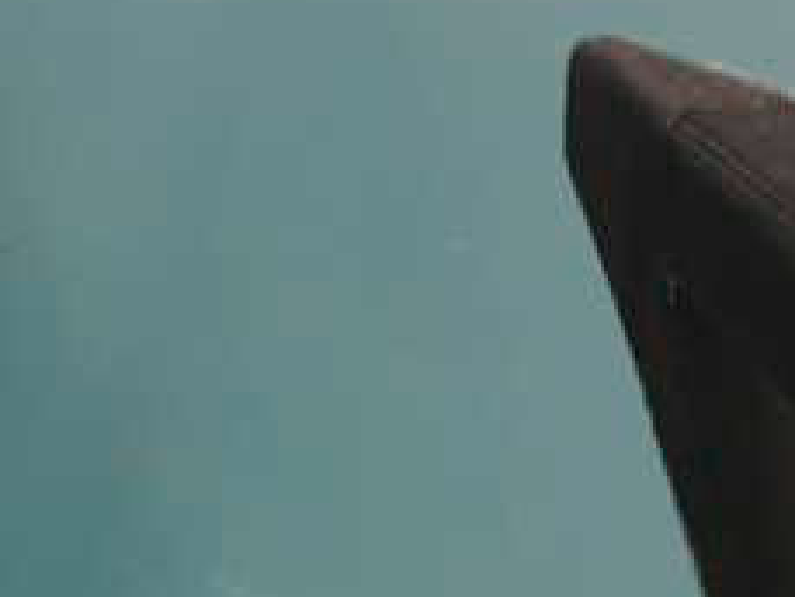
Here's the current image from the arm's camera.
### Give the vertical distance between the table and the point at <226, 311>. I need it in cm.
0.0 centimeters.

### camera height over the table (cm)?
23.3 centimeters.

